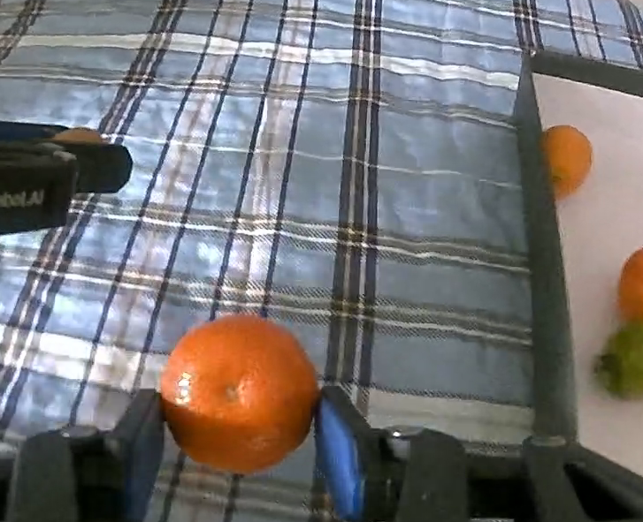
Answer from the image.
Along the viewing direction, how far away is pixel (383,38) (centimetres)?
38 cm or so.
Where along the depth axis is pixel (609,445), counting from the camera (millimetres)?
213 mm or so.
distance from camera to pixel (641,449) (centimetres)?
Roughly 21 cm from the viewpoint.
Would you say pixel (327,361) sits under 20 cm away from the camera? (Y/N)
N.
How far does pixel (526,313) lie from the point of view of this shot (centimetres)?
25 cm.
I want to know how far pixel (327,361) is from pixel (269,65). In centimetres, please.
I get 19 cm.
